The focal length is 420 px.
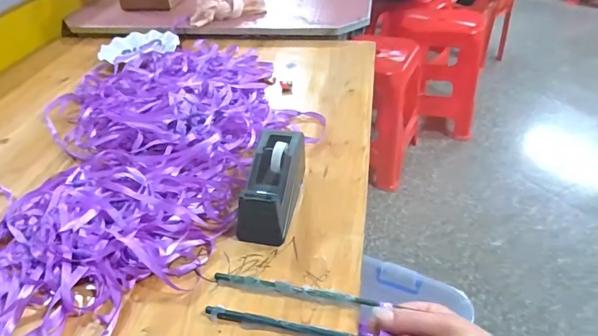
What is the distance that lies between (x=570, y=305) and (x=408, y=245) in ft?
1.49

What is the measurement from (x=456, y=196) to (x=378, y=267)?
69.4 centimetres

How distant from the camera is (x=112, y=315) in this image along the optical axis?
0.41 meters

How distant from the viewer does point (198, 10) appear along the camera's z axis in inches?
39.48

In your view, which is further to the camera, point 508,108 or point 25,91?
point 508,108

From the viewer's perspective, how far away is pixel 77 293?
1.449ft

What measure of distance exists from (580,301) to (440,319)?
3.666 feet

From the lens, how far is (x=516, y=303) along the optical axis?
1272mm

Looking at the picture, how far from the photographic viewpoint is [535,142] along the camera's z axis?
1.95 meters

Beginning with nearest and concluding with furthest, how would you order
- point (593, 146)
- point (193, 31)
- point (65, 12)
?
point (193, 31), point (65, 12), point (593, 146)

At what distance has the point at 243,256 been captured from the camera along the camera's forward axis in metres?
0.48

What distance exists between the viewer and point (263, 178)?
50.5 cm

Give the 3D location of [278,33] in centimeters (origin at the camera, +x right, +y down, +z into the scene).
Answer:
(-5.5, -33.7, 104.8)

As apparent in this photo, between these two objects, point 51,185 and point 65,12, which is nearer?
point 51,185

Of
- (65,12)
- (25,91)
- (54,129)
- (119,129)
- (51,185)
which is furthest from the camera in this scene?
(65,12)

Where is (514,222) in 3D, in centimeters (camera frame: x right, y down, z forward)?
(71.4, 18.5, 149.6)

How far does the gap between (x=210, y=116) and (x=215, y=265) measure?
262 millimetres

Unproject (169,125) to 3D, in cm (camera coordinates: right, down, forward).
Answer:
(-19.5, -6.4, 60.8)

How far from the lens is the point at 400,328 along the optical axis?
40.3cm

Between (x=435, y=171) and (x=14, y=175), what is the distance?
1.49m

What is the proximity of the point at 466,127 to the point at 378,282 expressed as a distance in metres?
1.06

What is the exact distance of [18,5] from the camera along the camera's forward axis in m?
0.94
